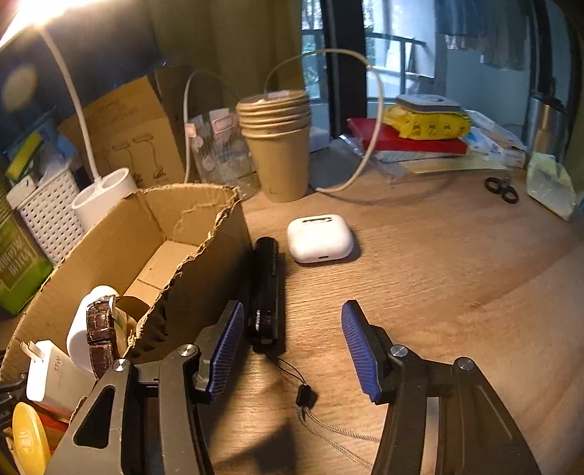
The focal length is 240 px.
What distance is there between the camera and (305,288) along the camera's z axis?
17.5 cm

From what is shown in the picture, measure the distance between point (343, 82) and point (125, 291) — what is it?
1.643ft

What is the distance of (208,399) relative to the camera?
6.0 centimetres

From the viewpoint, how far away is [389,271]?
0.176m

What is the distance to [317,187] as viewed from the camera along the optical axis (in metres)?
0.267

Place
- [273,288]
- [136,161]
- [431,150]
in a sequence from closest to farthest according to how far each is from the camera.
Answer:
[273,288]
[136,161]
[431,150]

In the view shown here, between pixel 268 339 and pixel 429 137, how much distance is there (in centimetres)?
32.8

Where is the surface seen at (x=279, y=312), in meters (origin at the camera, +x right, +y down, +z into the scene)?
(-0.009, 0.053, 0.162)

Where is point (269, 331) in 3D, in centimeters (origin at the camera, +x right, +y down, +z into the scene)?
(-1.3, 5.7, 13.6)

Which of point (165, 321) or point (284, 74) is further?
point (284, 74)

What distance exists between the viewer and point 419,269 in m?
0.173

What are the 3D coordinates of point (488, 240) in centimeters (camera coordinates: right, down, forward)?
(20.1, 0.2, 18.0)

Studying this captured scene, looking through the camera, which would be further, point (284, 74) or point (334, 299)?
point (284, 74)

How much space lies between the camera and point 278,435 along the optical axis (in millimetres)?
99

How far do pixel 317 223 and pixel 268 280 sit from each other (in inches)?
2.53

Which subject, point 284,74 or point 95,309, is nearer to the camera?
point 95,309

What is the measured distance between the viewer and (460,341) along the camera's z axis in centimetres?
12.1

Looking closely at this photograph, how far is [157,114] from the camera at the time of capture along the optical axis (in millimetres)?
203

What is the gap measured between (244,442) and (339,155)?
359 millimetres

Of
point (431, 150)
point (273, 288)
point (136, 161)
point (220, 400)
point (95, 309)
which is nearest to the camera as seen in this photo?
point (95, 309)

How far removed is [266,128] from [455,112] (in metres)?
0.288

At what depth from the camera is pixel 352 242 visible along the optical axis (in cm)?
18.5

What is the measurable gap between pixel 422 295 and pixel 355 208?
11.7 centimetres
